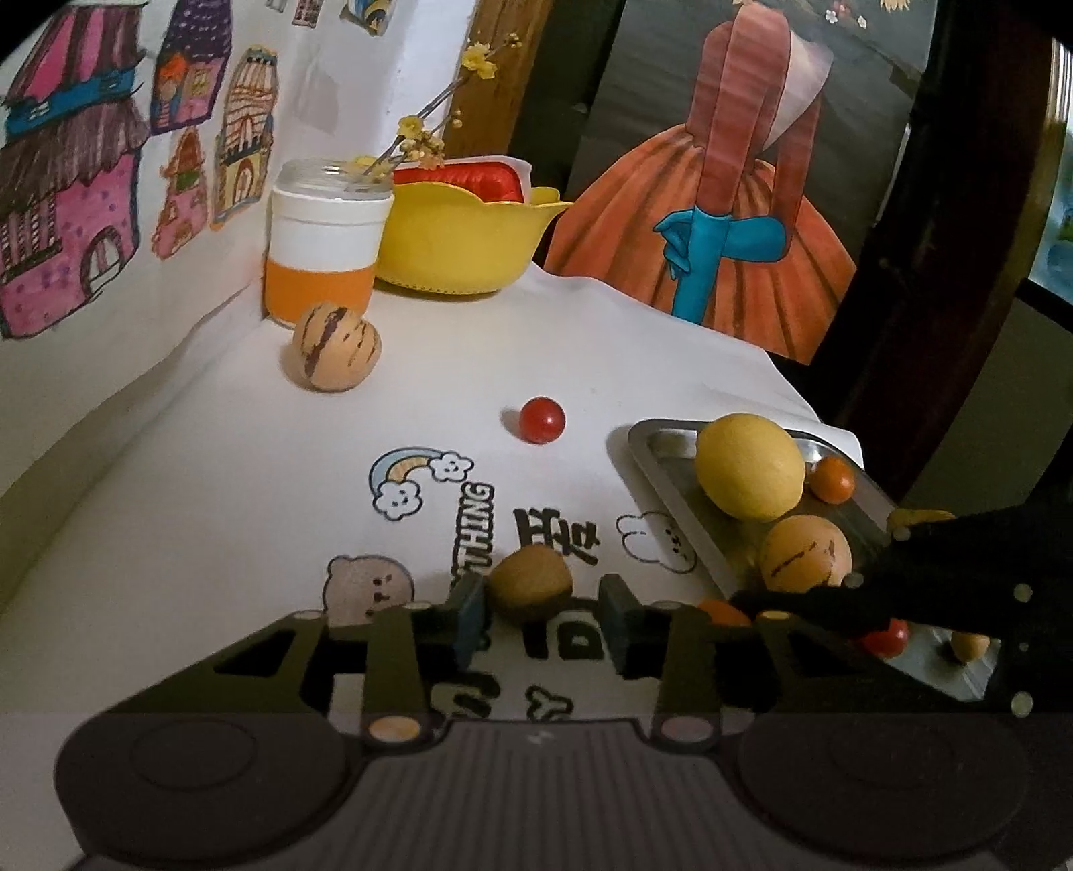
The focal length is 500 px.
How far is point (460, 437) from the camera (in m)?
0.250
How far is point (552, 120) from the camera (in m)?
0.623
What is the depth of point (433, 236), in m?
0.338
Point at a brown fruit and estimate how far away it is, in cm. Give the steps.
Location: (531, 582)
Edge pixels: (493, 610), (565, 564)
Apparent size = sqrt((565 - 493)**2 + (610 - 564)**2) = 85 px
Physical size ~ 2.8 cm
Distance from the camera = focal length * physical size / apparent size = 500 * 2.8 / 85 = 16.5 cm
